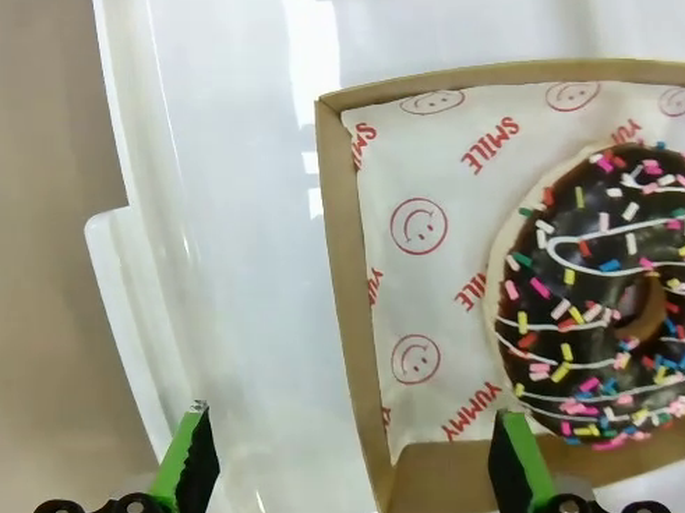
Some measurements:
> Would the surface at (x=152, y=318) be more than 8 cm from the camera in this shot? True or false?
true
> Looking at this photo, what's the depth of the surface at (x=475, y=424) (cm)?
approximately 17 cm
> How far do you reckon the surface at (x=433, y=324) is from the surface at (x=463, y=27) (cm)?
approximately 9 cm
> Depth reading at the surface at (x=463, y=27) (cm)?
approximately 14 cm
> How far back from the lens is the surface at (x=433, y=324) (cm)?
approximately 16 cm
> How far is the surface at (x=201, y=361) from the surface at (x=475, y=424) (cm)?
approximately 10 cm
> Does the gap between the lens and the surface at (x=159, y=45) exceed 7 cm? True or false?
true
